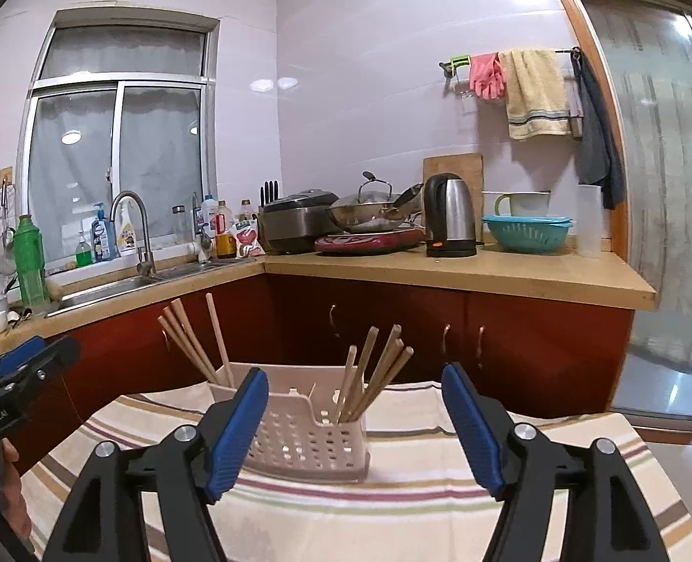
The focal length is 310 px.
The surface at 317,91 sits 146.2cm from the camera.
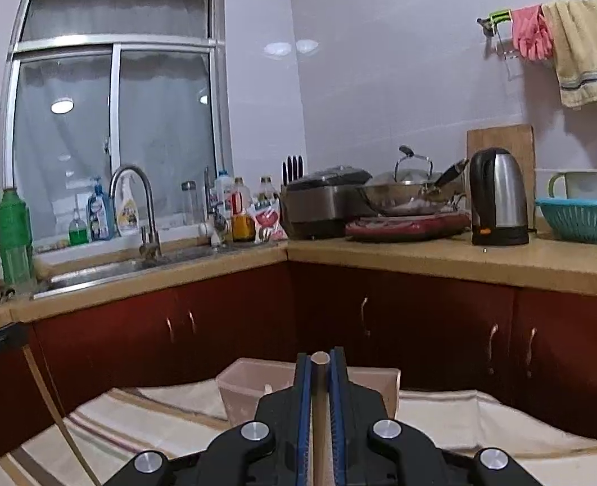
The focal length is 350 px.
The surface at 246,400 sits 31.5cm from the camera.
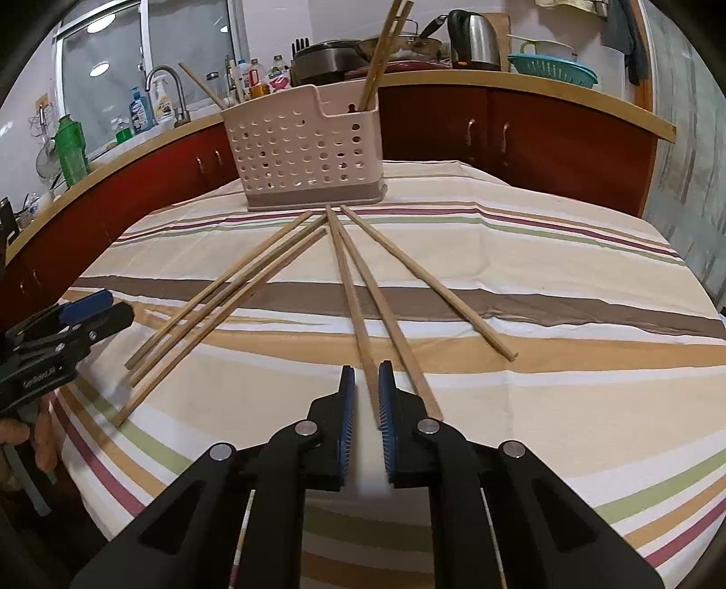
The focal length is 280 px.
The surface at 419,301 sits 17.4cm from the camera.
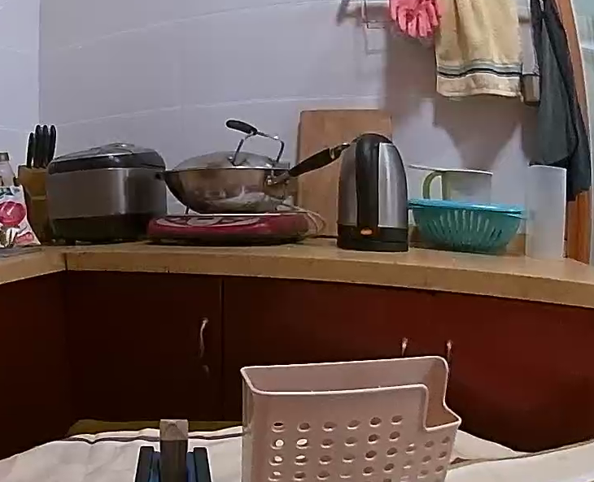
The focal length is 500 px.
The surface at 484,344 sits 77.8cm from the camera.
